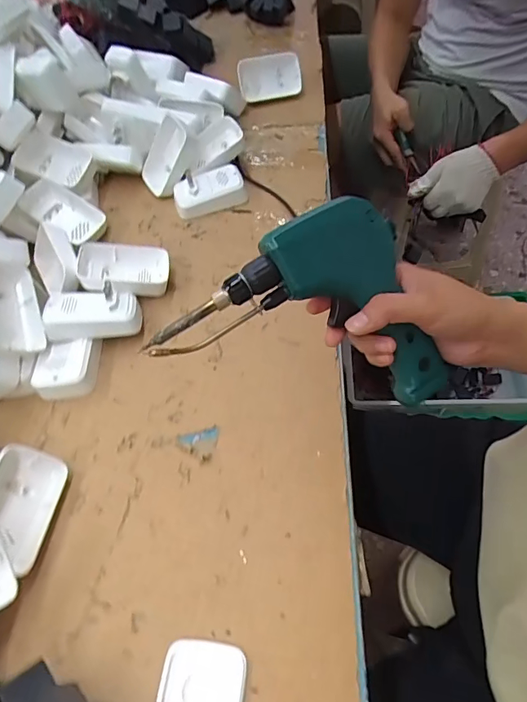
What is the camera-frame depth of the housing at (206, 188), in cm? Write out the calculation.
Edge pixels: (174, 203), (244, 181)
Real size across the view ~ 9.6 cm
Apparent size = sqrt((244 - 174)**2 + (203 - 181)**2) = 73 px
Focal length ~ 450 px
Distance = focal length * real size / apparent size = 450 * 9.6 / 73 = 59.2 cm
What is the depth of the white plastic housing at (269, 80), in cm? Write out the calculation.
Edge pixels: (238, 83), (301, 72)
Real size across the view ~ 9.7 cm
Apparent size = sqrt((301 - 238)**2 + (83 - 72)**2) = 64 px
Distance = focal length * real size / apparent size = 450 * 9.7 / 64 = 68.2 cm
